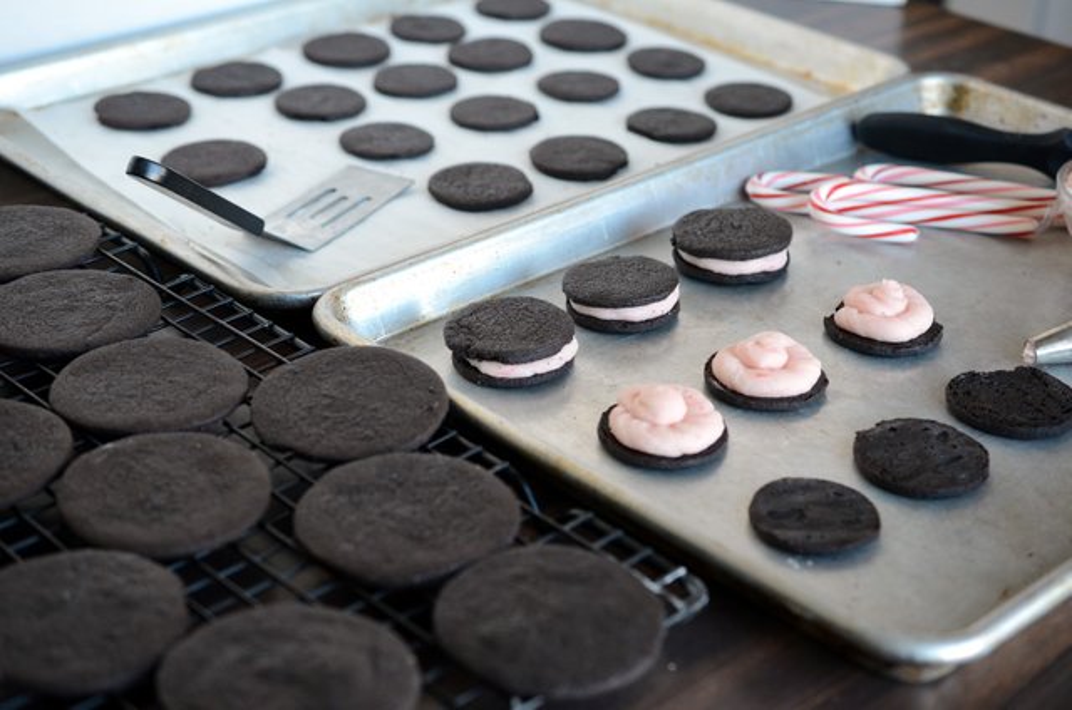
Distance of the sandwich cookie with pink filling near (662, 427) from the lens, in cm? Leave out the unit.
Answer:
83.4
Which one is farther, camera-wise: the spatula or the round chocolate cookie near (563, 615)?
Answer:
spatula
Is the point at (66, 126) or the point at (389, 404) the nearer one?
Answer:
point at (389, 404)
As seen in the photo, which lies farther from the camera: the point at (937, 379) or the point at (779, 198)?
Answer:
point at (779, 198)
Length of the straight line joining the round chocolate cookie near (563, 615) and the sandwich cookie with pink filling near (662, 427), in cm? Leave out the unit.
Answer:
13.9
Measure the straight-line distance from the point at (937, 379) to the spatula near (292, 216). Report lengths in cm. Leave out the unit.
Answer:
31.3
